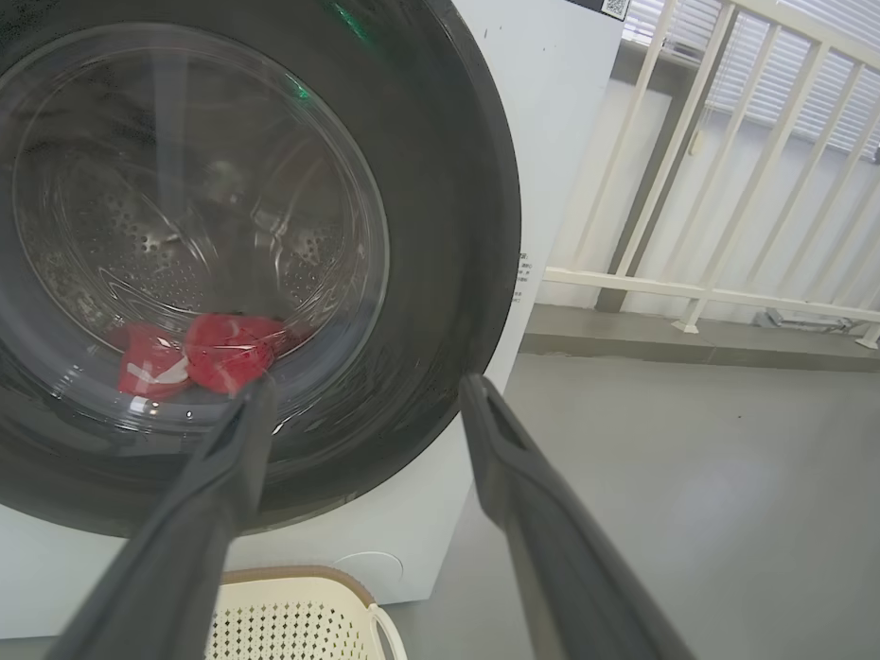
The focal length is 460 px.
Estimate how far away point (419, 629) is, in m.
0.60
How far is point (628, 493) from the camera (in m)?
0.93
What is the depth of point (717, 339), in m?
1.69
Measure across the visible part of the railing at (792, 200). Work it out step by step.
True size ≈ 91.6 cm
Edge pixels: (747, 305), (862, 44)
Size in the image = √((862 - 747)² + (305 - 44)²) = 285 px
